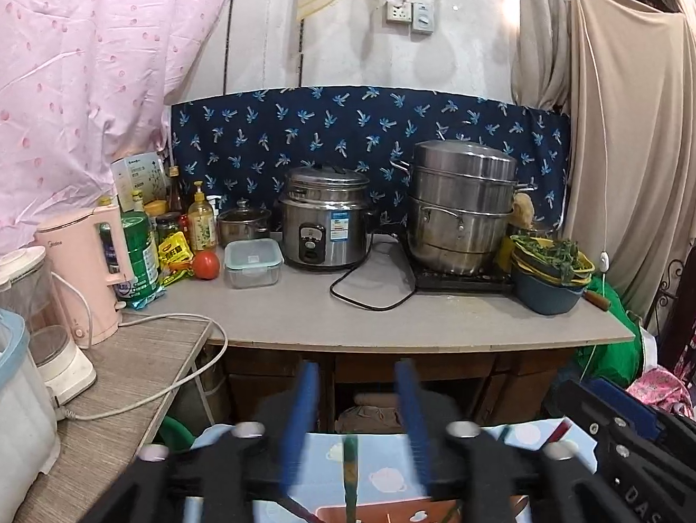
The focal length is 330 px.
To sit in the horizontal centre of the image, should the pink kettle move right or left? Answer in JSON. Answer: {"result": "right"}
Compared with the pink kettle, which side is the steamer pot located at (x=463, y=204) on in the image, left or right? Answer in JSON. Answer: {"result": "right"}
is the rice cooker left or right of the pink kettle in this picture? Answer in JSON. Answer: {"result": "right"}
depth relative to the camera, the pink kettle vs the steamer pot located at (x=463, y=204): farther or closer? Answer in JSON. Answer: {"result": "closer"}
